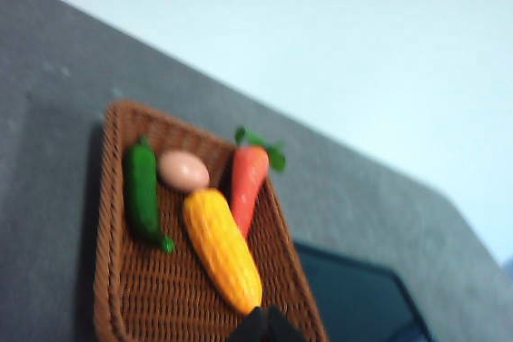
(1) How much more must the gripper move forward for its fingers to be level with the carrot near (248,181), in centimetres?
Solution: ~34cm
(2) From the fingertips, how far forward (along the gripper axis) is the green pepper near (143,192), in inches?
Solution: ~10in
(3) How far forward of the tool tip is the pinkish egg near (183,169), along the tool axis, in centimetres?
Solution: ~32cm
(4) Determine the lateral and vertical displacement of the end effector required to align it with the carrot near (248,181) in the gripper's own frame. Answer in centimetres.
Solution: 2cm to the left, 5cm down
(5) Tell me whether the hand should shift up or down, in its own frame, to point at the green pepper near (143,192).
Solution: Down
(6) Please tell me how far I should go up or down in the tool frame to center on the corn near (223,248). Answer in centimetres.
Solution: 9cm down
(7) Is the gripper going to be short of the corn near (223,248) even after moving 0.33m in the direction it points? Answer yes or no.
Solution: No
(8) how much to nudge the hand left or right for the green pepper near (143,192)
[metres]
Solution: 0.12m to the left
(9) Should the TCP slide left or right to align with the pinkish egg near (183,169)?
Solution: Left
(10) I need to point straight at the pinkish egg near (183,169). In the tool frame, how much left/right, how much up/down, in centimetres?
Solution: 9cm to the left, 3cm down
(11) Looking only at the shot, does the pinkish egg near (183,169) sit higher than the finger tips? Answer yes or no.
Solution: Yes
